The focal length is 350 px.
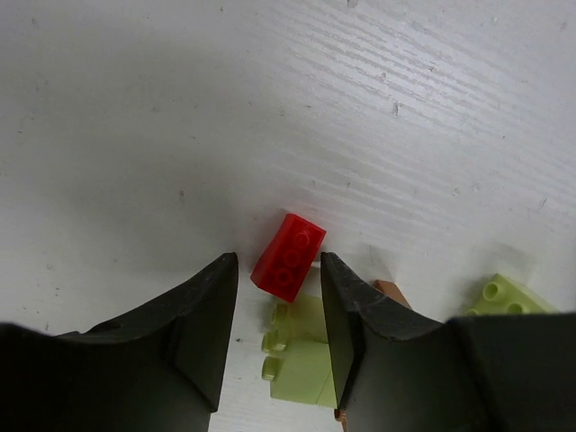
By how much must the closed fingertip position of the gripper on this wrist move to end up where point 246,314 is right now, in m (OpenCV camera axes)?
(-0.014, 0.026, 0.011)

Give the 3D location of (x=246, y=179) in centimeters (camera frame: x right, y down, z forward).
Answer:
(-1.7, -1.6, 13.8)

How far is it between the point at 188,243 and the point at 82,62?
0.075 meters

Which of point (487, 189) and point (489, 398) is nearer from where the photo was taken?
point (489, 398)

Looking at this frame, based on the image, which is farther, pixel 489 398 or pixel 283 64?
pixel 283 64

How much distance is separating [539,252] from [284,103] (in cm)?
13.6

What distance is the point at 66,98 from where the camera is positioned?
122mm

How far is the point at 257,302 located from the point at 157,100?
93 mm

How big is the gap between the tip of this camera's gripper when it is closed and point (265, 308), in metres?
0.026

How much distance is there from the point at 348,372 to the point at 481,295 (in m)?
0.117

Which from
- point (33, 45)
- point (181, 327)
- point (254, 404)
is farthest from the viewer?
point (254, 404)

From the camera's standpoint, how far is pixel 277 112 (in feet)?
0.428

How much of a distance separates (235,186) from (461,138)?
0.302 ft

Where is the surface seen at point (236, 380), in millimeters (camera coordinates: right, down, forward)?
(-27, 79, 173)

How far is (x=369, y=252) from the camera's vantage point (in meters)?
0.154

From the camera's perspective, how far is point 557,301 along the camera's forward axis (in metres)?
0.174

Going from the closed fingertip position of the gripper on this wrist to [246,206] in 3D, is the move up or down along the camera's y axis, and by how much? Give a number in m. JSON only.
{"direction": "up", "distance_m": 0.022}

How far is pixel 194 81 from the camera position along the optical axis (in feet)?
0.407

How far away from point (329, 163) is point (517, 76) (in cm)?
7.9

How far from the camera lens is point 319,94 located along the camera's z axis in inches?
5.10

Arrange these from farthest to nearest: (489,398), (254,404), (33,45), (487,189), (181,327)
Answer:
(254,404) → (487,189) → (33,45) → (181,327) → (489,398)

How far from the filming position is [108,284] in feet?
0.489

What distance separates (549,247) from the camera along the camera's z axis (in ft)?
0.531

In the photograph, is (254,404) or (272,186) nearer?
(272,186)

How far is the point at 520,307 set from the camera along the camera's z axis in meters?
0.145

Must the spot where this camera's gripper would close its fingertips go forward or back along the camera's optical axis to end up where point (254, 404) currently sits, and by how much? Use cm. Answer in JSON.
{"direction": "forward", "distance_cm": 3.1}

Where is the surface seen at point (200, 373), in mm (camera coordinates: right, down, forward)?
(-23, 39, 91)
